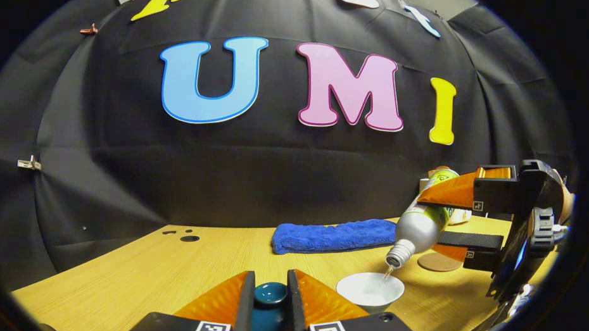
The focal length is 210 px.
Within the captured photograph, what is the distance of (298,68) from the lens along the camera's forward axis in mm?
572

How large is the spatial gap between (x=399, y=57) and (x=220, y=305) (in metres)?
0.94

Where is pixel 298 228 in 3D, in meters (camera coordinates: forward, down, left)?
(0.586, 0.213, -0.014)

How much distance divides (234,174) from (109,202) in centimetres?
44.1

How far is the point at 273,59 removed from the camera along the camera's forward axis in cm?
55.1

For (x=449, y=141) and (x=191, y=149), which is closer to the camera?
(x=191, y=149)

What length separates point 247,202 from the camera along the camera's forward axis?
610 millimetres

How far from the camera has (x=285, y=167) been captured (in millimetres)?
612

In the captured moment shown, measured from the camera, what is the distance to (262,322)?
0.08 meters

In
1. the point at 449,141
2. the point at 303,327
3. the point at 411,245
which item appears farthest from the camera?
the point at 449,141

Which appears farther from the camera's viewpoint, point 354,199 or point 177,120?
point 354,199

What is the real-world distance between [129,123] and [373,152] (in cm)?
79.7

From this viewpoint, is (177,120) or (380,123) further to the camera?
(380,123)

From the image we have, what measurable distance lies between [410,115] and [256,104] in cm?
55.9

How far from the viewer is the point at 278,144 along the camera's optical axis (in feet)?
1.95

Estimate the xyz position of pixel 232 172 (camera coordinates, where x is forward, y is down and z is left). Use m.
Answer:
(0.582, 0.022, 0.182)

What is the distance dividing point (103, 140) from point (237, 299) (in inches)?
27.61

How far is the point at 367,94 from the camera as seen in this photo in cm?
62.2

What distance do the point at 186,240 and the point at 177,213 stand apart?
142 mm

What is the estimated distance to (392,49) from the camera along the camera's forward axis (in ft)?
2.07

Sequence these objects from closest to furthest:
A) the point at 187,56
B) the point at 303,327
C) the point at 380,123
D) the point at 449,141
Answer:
the point at 303,327 → the point at 187,56 → the point at 380,123 → the point at 449,141

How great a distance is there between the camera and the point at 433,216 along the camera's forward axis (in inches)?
7.79

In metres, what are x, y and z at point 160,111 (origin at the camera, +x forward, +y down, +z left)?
(0.488, -0.191, 0.384)
